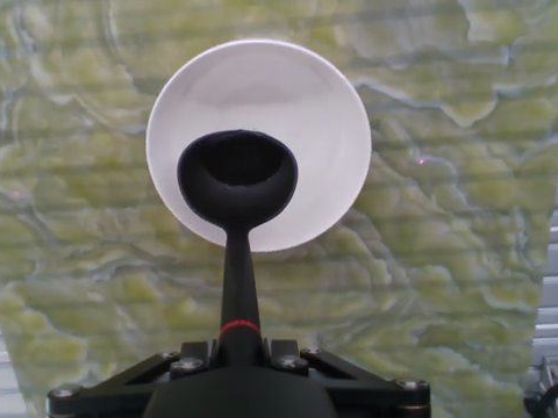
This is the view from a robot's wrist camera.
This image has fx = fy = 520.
Prompt: Report the depth value at point [183, 244]. (in centimetres)
Response: The image puts point [183, 244] at a depth of 55.3 centimetres.

Prompt: Report the depth value at point [62, 285]. (in centimetres)
Response: The image puts point [62, 285] at a depth of 57.3 centimetres.

Prompt: Report the depth value at point [135, 142]. (in centimetres)
Response: The image puts point [135, 142] at a depth of 50.7 centimetres.

Prompt: Report the depth value at point [416, 79]. (in centimetres)
Response: The image puts point [416, 79] at a depth of 48.6 centimetres.

